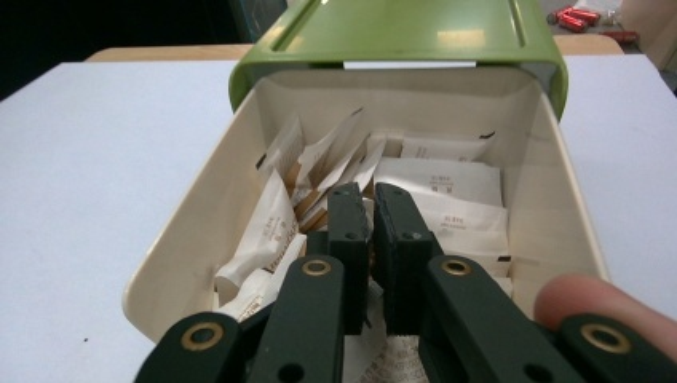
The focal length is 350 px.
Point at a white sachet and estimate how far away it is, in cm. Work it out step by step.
Pixel: (272, 230)
Endpoints: (232, 297), (287, 196)
Size in pixels = sqrt((287 - 232)**2 + (297 - 196)**2) = 115 px
Actual size ~ 5.4 cm
Distance from the camera = focal length * actual size / size in pixels = 350 * 5.4 / 115 = 16.4 cm
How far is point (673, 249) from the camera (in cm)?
21.0
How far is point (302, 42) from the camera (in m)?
0.180
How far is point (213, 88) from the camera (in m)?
0.424
